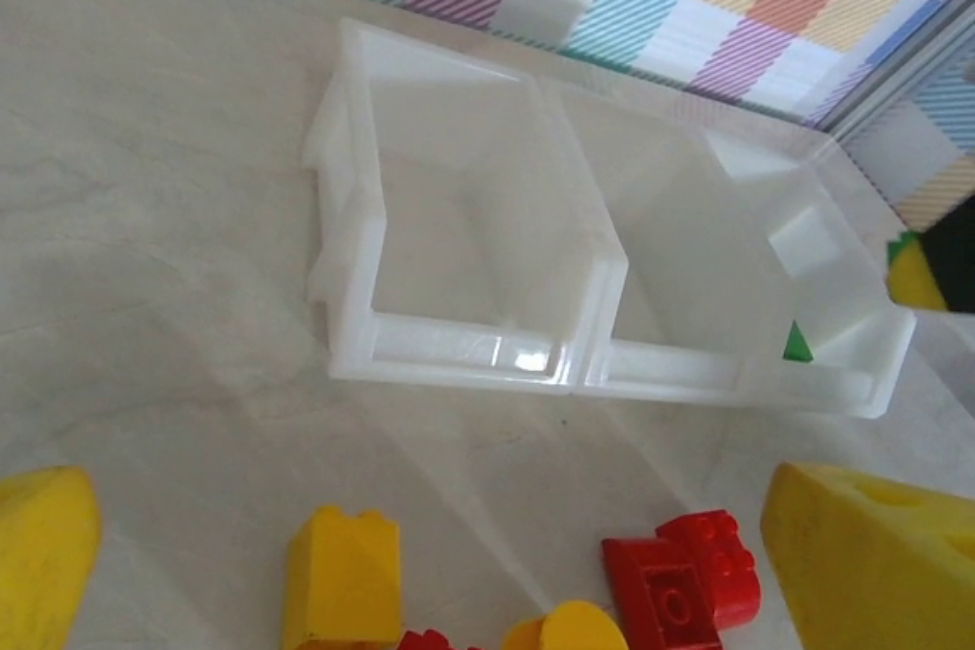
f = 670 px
Q1. If I want to set a napkin beside the red lego @ (677, 589) on the side facing the yellow lego @ (341, 578), which side of the red lego @ (677, 589) is that in the image, left or right?
A1. left

Q2. To get the yellow lego @ (341, 578) sliding away from the red lego @ (677, 589), which side of it do I hit, right or left, camera view?
A2. right

